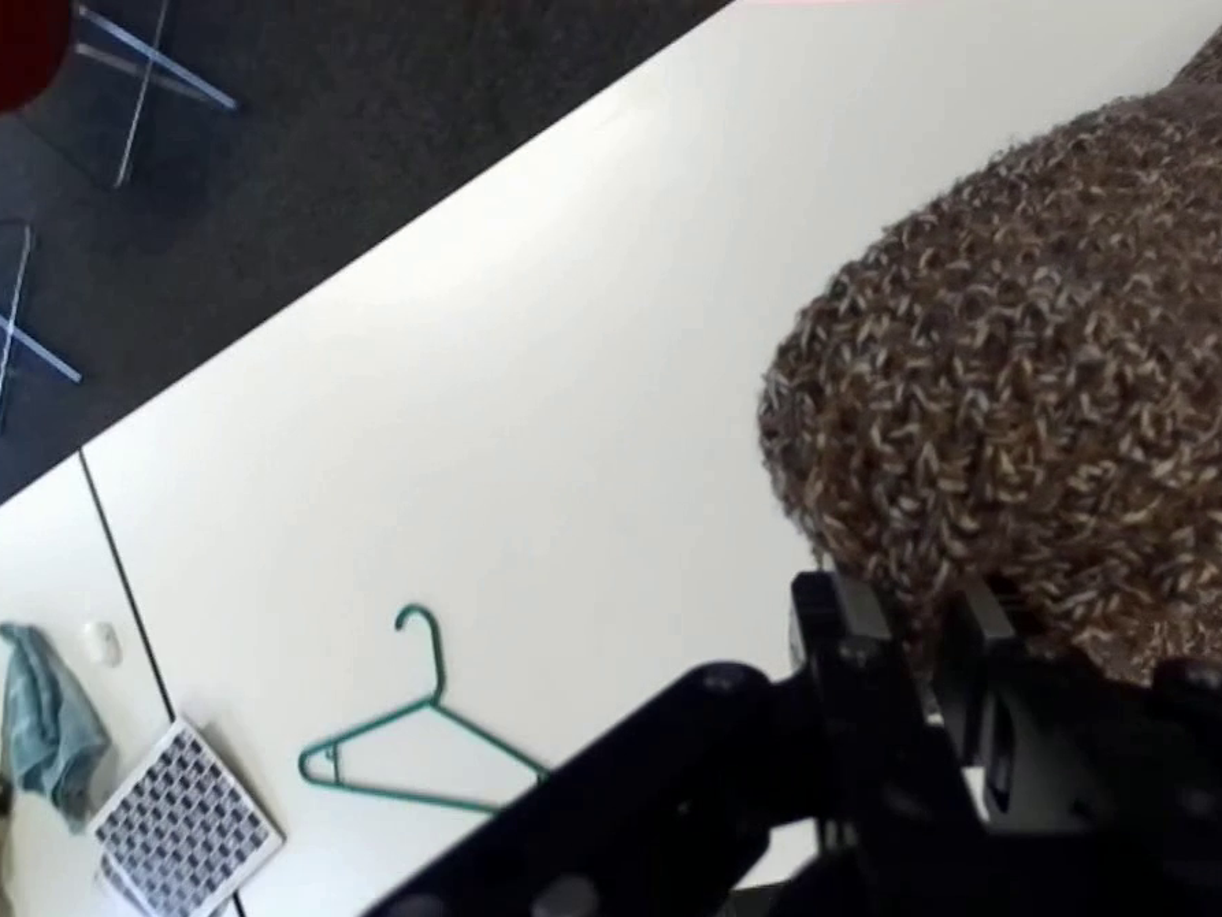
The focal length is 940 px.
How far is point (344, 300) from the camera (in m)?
1.025
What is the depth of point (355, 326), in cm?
102.1
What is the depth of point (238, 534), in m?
1.134
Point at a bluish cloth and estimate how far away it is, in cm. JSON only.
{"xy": [52, 726], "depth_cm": 127.8}
